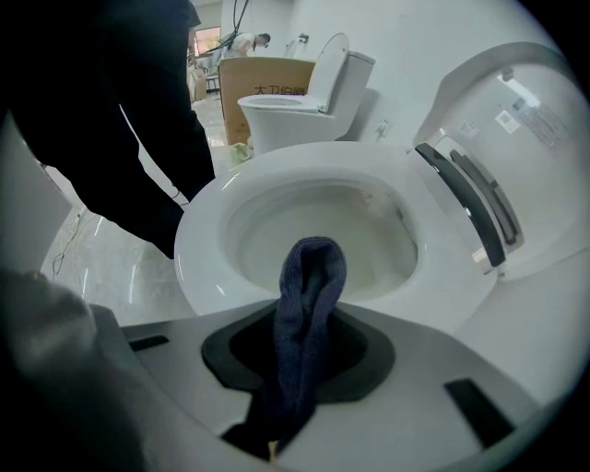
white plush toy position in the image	white plush toy not visible
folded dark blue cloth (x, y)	(309,305)
